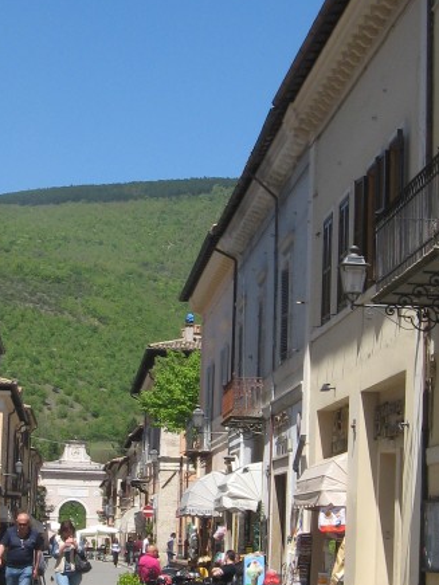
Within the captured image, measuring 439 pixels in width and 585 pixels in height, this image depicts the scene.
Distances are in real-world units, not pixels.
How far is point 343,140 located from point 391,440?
5.74 m

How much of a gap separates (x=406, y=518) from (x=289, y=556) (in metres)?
9.00

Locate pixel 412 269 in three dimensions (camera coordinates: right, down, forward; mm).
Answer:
(2056, -248, 16620)

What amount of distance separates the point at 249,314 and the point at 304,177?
9424mm

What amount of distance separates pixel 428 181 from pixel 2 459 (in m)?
57.8

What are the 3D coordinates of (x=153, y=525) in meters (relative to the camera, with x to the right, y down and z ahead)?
(-3.12, 11.08, 73.10)

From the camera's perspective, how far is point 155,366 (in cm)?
6946

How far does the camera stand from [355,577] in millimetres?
24146

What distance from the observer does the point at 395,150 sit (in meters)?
21.4

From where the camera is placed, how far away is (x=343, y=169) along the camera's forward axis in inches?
1031

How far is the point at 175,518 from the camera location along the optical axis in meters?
69.3

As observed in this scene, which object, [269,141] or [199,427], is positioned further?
[199,427]

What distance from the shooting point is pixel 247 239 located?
39.7 metres

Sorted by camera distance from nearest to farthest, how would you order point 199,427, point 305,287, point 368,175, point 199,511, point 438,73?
point 438,73 < point 368,175 < point 305,287 < point 199,511 < point 199,427

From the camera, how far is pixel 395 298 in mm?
18430

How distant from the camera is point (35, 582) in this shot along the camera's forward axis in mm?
41145

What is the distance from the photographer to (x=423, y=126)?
1986 centimetres

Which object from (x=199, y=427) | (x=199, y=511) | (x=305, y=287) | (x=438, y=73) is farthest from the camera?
(x=199, y=427)

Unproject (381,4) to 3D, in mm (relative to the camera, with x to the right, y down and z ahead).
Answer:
(2339, -4161, 22594)

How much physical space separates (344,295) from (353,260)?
5126 mm

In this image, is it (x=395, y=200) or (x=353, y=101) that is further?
(x=353, y=101)

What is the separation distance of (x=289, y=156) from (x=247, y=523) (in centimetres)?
1123

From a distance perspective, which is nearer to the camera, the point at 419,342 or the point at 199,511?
the point at 419,342
